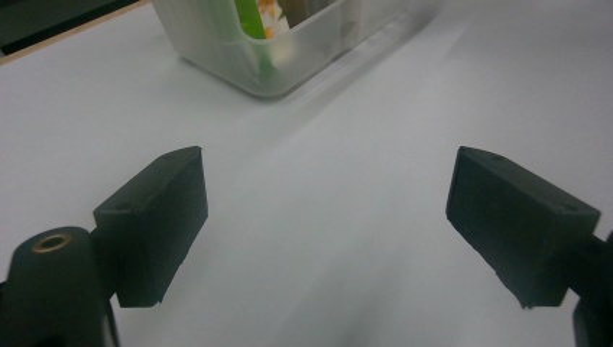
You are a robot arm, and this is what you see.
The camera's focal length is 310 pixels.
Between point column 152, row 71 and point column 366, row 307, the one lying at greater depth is point column 152, row 71.
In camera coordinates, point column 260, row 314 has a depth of 13.8 cm.
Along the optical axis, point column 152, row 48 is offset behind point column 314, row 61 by 6.2 cm.
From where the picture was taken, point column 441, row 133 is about 21.0 cm away.
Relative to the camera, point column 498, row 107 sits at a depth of 22.5 cm.
